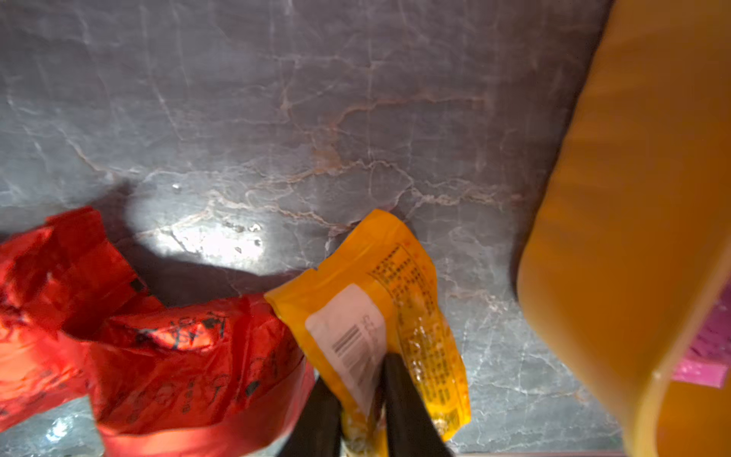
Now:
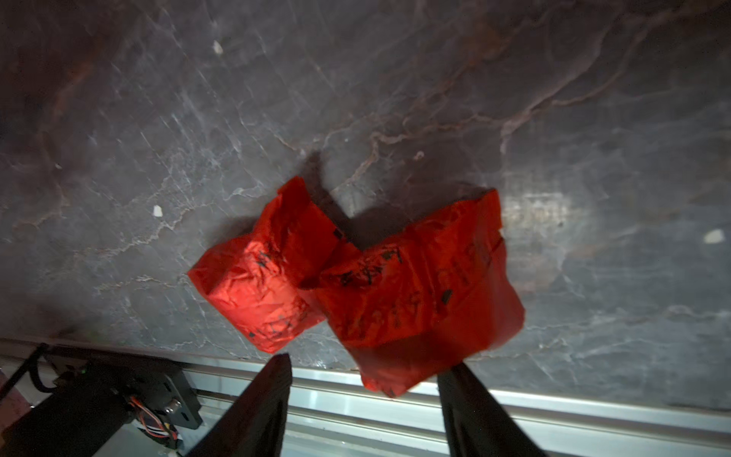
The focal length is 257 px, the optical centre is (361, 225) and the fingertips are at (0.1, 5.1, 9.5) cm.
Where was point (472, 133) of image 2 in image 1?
[306, 225]
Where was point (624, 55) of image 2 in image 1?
[409, 211]
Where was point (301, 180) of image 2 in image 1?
[96, 213]
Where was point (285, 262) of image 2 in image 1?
[25, 322]
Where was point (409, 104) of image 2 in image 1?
[256, 180]
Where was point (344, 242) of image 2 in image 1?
[144, 296]
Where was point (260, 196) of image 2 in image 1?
[10, 207]
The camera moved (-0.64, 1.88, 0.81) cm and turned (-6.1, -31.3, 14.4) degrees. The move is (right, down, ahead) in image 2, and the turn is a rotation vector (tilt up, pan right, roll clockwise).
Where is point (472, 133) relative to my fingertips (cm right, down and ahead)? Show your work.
Match in image 1: (306, 225)
Lens distortion: small, but non-square pixels can throw off triangulation
Estimated depth ≈ 9.5 cm
Right of the camera ≈ 4.1 cm
Down from the camera ≈ -3.2 cm
Offset = (right, down, depth) - fingertips = (4.1, -3.2, 9.5) - (0.1, 5.1, 9.5) = (4.0, -8.3, 0.0) cm
Between the fingers? no
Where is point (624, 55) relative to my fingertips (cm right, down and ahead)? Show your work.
Match in image 1: (409, 211)
Lens distortion: small, but non-square pixels can throw off triangulation
Estimated depth ≈ 7.6 cm
Right of the camera ≈ 7.9 cm
Down from the camera ≈ -4.7 cm
Offset = (right, down, depth) - fingertips = (7.9, -4.7, 7.6) - (0.1, 5.1, 9.5) = (7.8, -9.8, -1.9) cm
Between the fingers? no
